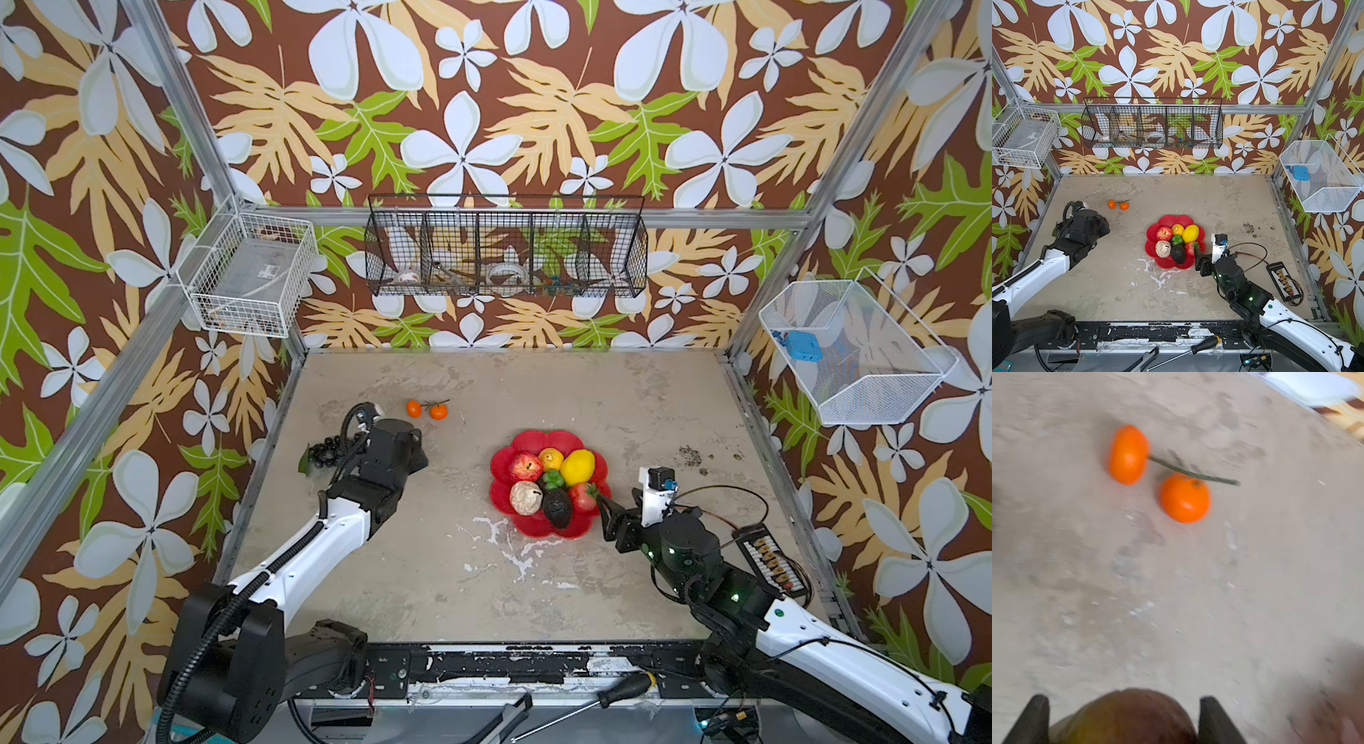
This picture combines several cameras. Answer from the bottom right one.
Query: How far away does the surface at <1314, 594> sit from the point where this was shot (centimetres)? A rough figure will do. Leave out the unit.
Result: 35
Query: what is distance of the surface at <1161, 551> to the camera
Measure in centimetres. A rough figure will do. Leave out the unit.
Result: 28
Query: how much deeper in the frame is the surface at <1319, 636> than the surface at <1002, 626>
Measure in centimetres. A rough figure will do. Leave out the unit.
Result: 12
Query: Relative to the surface at <1071, 570>, how far back does the surface at <1224, 642> sit (centimetres)? A rough figure will do. Leave out the unit.
Result: 4
Query: How far is the surface at <1029, 549> from the surface at <1319, 636> (centimetres)? A rough figure will do. Leave out the unit.
Result: 26
Query: Could you estimate how far the surface at <1029, 549> is from the camera (centimetres)? A rough figure will do. Leave out the unit.
Result: 23
